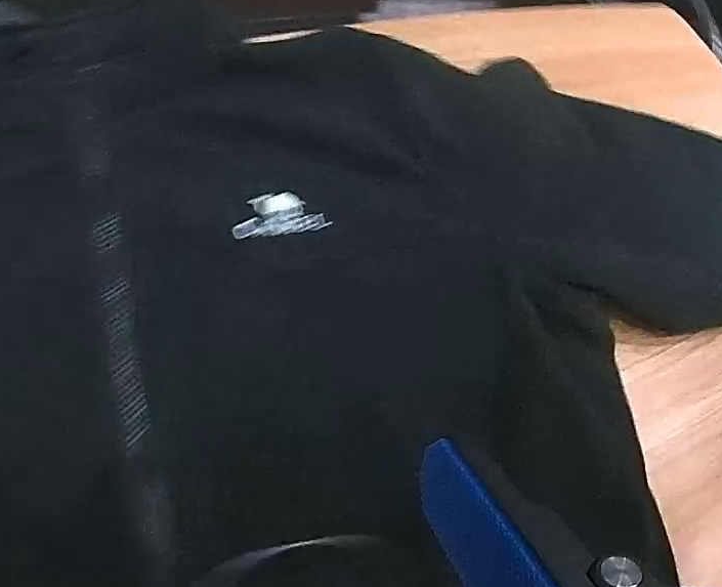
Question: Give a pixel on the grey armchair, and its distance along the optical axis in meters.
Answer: grey armchair not visible

Question: What's the range from the camera to point (x=465, y=388) (meters)? Number only.
Answer: 0.319

Question: Depth estimate for point (x=435, y=303), please. Use meters. Number only.
Answer: 0.337

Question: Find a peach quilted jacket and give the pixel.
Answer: no peach quilted jacket visible

Question: depth from camera for the black zip-up jacket near (x=192, y=299)
Use meters. Number only.
Answer: 0.308

